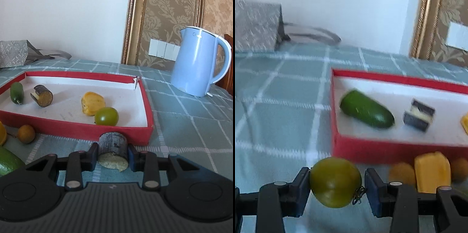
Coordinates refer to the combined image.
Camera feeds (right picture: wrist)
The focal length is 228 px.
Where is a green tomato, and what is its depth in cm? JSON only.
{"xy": [335, 182], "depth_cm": 12.8}
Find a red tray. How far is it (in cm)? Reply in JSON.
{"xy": [400, 151], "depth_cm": 21.9}
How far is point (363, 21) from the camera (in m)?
0.765
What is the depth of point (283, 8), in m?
0.729
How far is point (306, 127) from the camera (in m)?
0.274
